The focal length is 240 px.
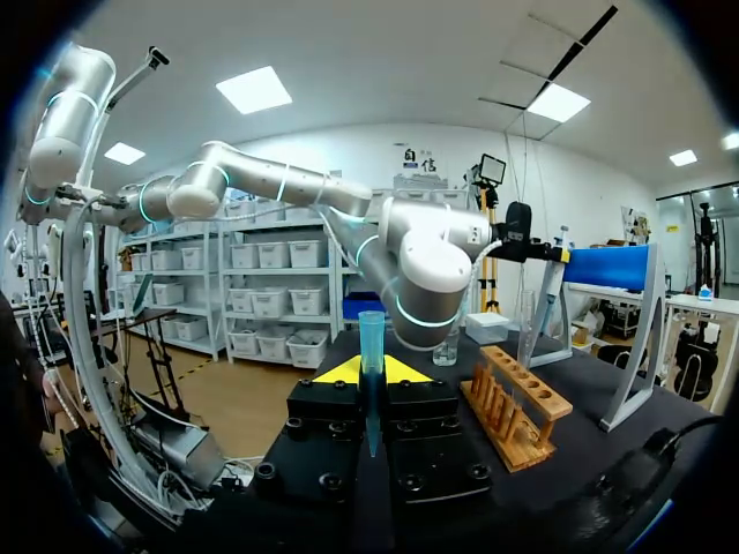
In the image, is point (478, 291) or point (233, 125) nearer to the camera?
point (478, 291)

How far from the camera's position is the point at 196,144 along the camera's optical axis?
2.330 m

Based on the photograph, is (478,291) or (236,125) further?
(236,125)

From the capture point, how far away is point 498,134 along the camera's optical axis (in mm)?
2431

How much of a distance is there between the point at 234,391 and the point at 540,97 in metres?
3.859

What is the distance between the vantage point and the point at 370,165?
2.506 meters

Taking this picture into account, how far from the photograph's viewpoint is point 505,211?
8.005 ft

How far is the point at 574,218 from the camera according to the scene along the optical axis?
2401 millimetres

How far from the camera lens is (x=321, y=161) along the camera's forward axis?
8.311 ft

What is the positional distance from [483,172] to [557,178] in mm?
1831

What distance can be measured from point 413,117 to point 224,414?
329.9 centimetres

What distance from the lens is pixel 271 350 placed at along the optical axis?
1993 millimetres

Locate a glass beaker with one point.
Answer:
(445, 345)

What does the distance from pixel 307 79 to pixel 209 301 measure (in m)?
2.325

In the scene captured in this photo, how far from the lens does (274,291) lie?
2019 millimetres

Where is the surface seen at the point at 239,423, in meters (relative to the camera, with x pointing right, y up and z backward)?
(-0.863, -0.983, -1.154)

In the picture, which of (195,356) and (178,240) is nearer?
(195,356)

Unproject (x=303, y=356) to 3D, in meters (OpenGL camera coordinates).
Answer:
(-0.597, -0.724, -1.891)
